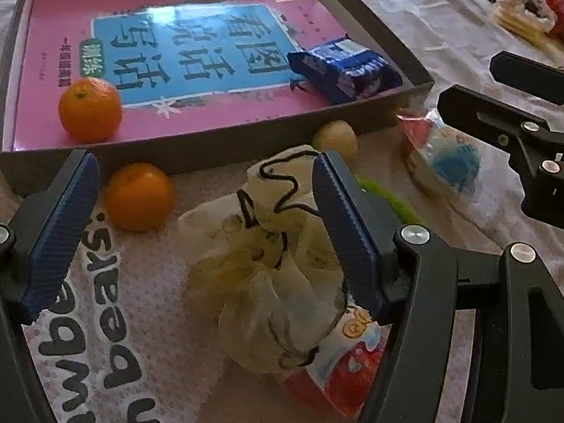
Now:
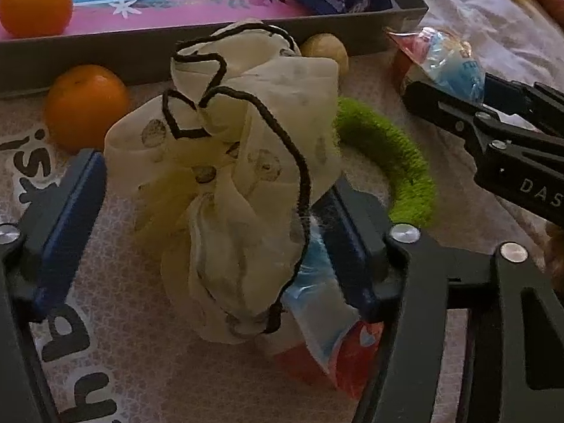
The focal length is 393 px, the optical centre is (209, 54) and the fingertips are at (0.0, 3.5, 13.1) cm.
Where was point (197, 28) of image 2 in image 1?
[230, 128]
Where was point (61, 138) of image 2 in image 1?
[119, 220]
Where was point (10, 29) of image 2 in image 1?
[72, 134]
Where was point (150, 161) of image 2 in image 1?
[205, 237]
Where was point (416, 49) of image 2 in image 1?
[418, 134]
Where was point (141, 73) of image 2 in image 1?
[182, 166]
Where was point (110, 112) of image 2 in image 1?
[158, 199]
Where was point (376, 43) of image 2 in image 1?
[387, 120]
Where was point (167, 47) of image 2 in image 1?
[203, 146]
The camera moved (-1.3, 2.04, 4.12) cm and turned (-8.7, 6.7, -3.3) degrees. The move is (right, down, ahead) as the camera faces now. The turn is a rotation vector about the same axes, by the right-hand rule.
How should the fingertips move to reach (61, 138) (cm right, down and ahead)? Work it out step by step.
In image 1: (119, 220)
Lens distortion: too large to triangulate
Depth by eye: about 15.1 cm
Right of the camera: about -6.1 cm
Down from the camera: about 3.5 cm
Offset = (right, down, depth) - fingertips = (-6.1, 3.5, 15.1) - (0.0, 3.5, 13.1) = (-6.1, 0.0, 2.0) cm
Between the fingers? no
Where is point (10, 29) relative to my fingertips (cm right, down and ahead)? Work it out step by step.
In image 1: (72, 134)
Lens distortion: too large to triangulate
Depth by eye: about 17.3 cm
Right of the camera: about -9.7 cm
Down from the camera: about -1.2 cm
Offset = (right, down, depth) - fingertips = (-9.7, -1.2, 17.3) - (0.0, 3.5, 13.1) = (-9.7, -4.7, 4.2) cm
Between the fingers? no
